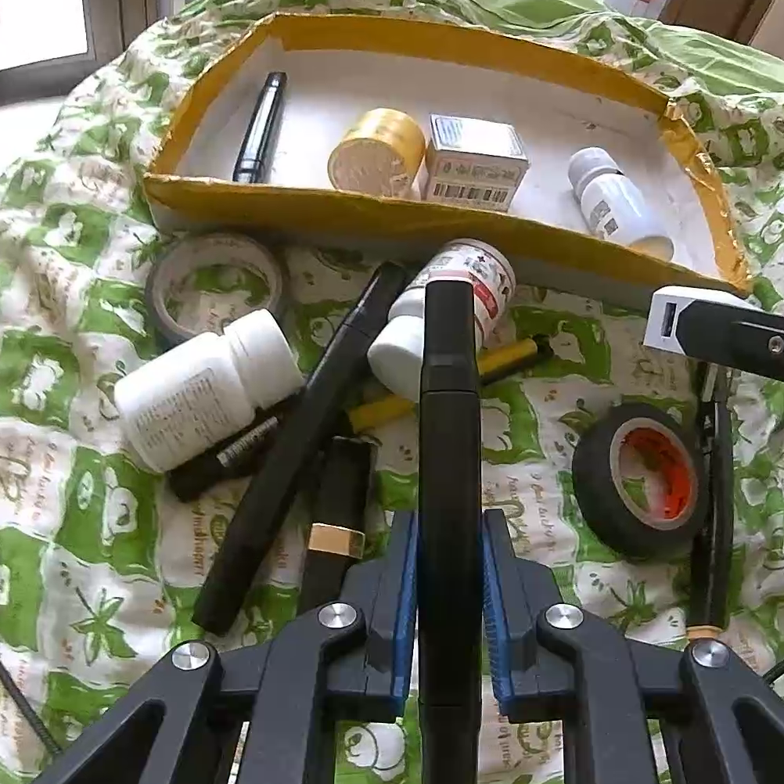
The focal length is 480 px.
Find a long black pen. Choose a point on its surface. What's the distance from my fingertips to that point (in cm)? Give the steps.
Where the fingertips would meet: pixel (444, 521), depth ≈ 13.1 cm
Long black pen: pixel (449, 483), depth ≈ 10.8 cm
Forward = object depth − fingertip depth = 10.8 − 13.1 = -2.3 cm
Right of the fingertips ≈ 0.1 cm
Down from the fingertips ≈ -1.5 cm
Straight-line distance = √(forward² + right² + down²) = √((-2.3)² + 0.1² + (-1.5)²) = 2.7 cm
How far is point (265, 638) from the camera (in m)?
0.124
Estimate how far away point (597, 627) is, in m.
0.075
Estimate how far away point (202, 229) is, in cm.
18.2
